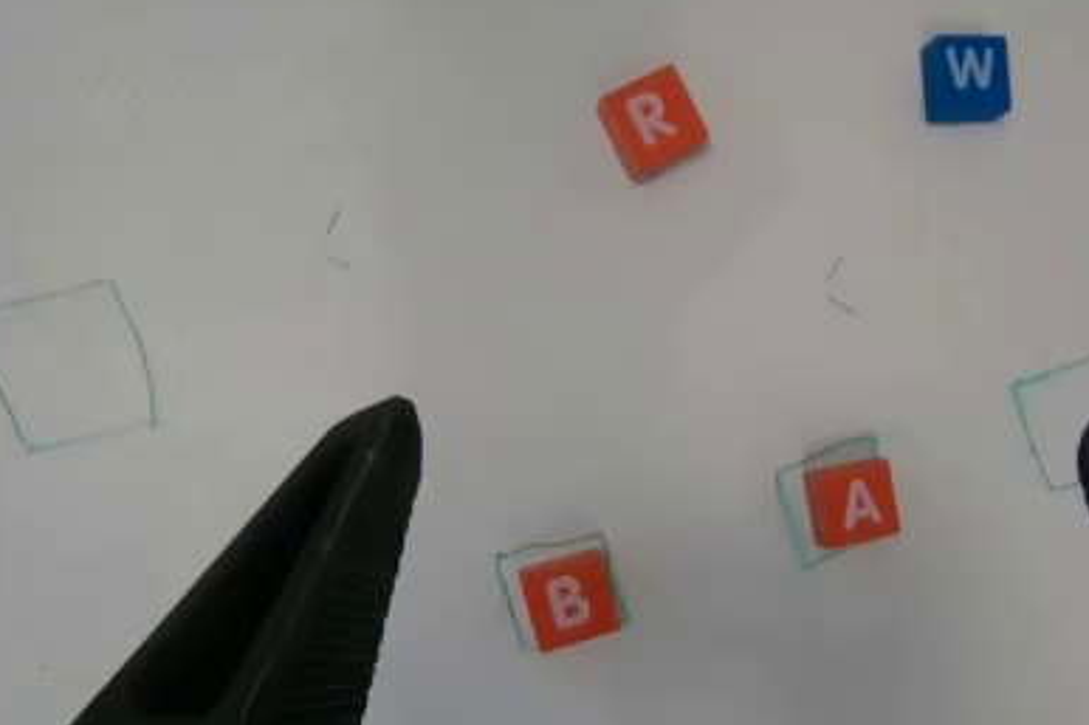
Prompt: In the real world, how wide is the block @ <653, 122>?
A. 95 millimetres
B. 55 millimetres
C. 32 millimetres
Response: C

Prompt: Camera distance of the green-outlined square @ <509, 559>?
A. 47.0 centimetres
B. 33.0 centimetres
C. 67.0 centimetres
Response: B

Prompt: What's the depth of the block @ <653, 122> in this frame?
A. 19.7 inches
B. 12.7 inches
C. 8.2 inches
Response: B

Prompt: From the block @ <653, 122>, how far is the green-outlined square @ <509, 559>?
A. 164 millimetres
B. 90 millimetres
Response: A

